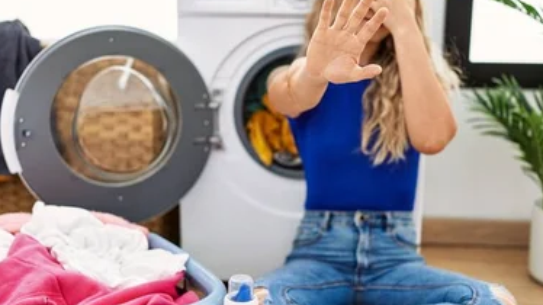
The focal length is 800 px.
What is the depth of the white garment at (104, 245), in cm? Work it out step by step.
Edges: (33, 207), (181, 272)
Actual span ~ 32.5 cm
Span in pixels = sqrt((181 - 33)**2 + (272 - 207)**2) = 162 px
Distance = focal length * actual span / span in pixels = 800 * 32.5 / 162 = 160.5 cm
